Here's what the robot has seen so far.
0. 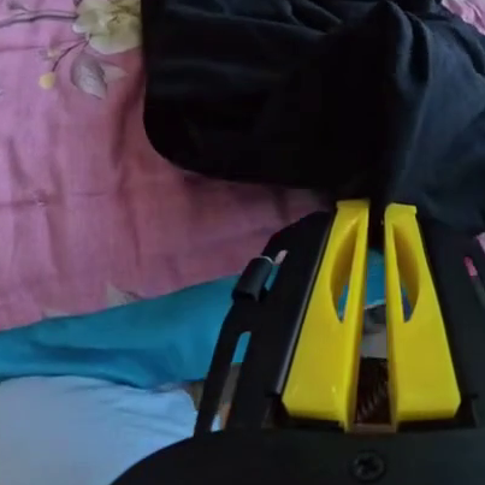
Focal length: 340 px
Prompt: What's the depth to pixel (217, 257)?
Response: about 321 millimeters

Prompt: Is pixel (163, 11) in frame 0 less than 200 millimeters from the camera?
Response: no

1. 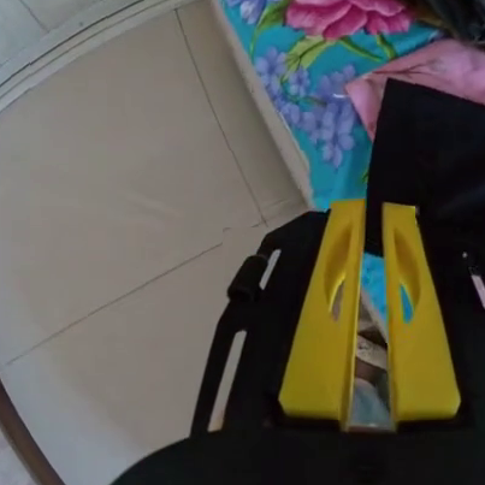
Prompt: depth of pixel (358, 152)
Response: about 342 millimeters

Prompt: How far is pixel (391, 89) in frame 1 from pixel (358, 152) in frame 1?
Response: about 80 millimeters

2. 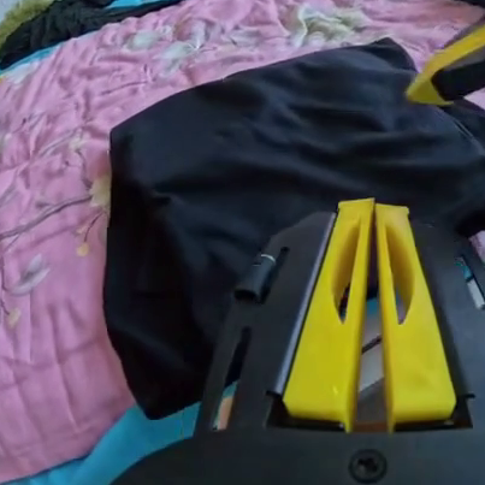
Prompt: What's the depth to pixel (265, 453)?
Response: about 55 millimeters

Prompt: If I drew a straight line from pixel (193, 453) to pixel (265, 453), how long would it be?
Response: about 14 millimeters

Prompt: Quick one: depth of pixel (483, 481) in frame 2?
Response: about 38 millimeters

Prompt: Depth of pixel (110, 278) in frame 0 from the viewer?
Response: about 309 millimeters

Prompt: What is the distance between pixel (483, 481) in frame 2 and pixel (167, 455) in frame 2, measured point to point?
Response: about 55 millimeters

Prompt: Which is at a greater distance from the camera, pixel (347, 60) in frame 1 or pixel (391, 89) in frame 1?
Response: pixel (347, 60) in frame 1

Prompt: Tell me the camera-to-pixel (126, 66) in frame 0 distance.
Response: about 334 millimeters

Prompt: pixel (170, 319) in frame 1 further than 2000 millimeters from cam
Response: no

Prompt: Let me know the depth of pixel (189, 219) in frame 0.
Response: about 318 millimeters

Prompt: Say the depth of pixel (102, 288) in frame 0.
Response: about 308 millimeters

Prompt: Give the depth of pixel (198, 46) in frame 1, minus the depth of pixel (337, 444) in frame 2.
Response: 1091 millimeters

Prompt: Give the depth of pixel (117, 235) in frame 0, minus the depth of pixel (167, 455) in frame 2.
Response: 249 millimeters

